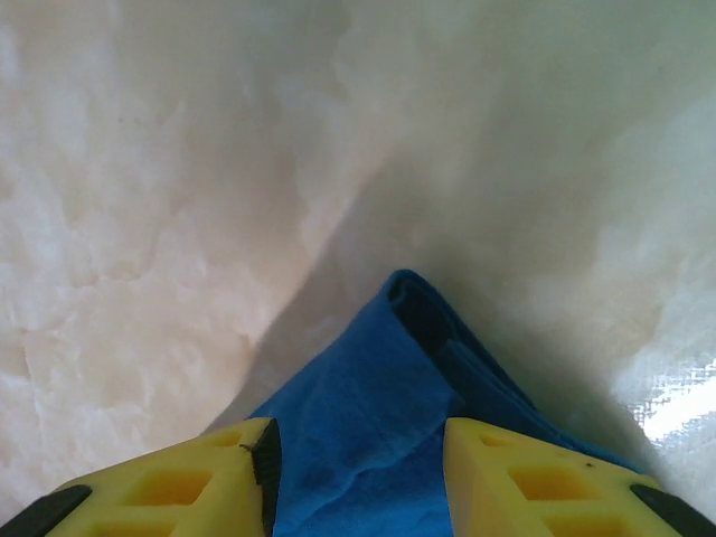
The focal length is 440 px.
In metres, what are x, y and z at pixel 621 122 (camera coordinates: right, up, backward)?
(0.055, 0.032, -0.091)

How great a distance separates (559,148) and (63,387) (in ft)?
0.759

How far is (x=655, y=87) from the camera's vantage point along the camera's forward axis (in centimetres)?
8.7

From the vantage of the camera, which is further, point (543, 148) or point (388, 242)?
point (388, 242)

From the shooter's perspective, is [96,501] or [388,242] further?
[388,242]

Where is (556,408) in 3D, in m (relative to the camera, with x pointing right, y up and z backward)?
(0.053, -0.037, -0.118)

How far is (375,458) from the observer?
0.099 metres

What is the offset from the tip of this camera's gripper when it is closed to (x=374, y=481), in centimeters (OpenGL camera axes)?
(0.3, -1.7, -1.6)

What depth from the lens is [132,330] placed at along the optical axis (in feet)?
0.571

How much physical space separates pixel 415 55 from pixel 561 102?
0.034m

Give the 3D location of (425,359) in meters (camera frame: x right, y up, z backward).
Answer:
(0.015, -0.019, -0.099)

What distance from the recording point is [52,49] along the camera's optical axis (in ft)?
0.466

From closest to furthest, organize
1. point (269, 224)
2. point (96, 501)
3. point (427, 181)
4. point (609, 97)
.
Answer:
point (96, 501) < point (609, 97) < point (427, 181) < point (269, 224)

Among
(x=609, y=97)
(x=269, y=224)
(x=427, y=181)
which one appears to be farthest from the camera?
(x=269, y=224)

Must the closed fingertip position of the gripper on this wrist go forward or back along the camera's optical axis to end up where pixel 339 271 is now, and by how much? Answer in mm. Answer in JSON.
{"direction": "forward", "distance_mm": 36}

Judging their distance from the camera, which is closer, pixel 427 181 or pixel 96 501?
pixel 96 501

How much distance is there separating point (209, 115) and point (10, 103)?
0.089 metres

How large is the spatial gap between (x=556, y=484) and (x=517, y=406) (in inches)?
1.31

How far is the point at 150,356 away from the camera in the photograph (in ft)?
0.574

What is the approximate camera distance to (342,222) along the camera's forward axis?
0.123m

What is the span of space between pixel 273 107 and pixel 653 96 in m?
0.089

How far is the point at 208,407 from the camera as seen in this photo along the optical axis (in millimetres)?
172

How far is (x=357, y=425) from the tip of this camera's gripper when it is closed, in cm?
0.8

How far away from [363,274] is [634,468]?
87 millimetres

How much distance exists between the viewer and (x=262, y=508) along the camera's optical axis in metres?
0.083

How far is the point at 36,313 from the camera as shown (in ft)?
0.642

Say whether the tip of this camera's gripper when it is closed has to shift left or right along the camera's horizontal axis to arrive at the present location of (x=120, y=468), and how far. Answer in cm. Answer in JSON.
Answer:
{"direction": "left", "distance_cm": 3.9}
